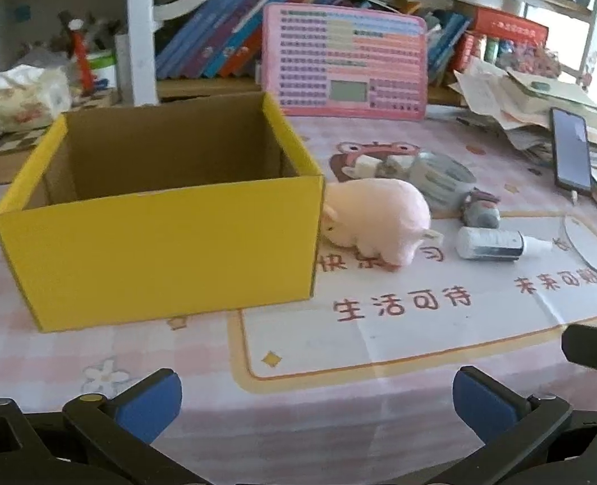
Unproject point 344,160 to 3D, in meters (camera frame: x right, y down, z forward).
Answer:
(0.066, -0.119, 0.597)

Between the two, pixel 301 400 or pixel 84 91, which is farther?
pixel 84 91

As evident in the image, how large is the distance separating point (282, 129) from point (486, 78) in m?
0.62

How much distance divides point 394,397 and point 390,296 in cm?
10.6

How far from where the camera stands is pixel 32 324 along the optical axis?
1.019 ft

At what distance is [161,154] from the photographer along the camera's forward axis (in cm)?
47.2

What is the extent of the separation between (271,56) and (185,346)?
57.4 centimetres

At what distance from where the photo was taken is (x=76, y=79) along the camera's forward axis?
669 mm

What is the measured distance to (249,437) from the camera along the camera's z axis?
0.28 m

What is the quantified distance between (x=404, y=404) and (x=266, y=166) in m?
0.31

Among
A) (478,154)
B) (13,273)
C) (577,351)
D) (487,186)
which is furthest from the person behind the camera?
(478,154)

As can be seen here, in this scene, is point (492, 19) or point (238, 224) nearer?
point (238, 224)

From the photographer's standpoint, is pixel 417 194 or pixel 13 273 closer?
pixel 13 273

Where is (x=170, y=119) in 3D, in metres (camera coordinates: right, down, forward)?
(-0.147, -0.142, 0.450)

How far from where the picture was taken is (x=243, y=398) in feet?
0.91

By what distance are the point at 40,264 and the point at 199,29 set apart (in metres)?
0.63

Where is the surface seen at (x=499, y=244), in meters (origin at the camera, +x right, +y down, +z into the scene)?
(0.211, -0.001, 0.406)

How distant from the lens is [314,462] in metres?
0.30

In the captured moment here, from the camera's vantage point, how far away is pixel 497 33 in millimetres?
803

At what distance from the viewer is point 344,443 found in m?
0.30

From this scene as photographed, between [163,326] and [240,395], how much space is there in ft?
0.30

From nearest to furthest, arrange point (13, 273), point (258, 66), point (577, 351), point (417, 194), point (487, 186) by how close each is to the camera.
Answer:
point (577, 351), point (13, 273), point (417, 194), point (487, 186), point (258, 66)

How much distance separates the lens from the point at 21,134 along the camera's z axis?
53.4 cm
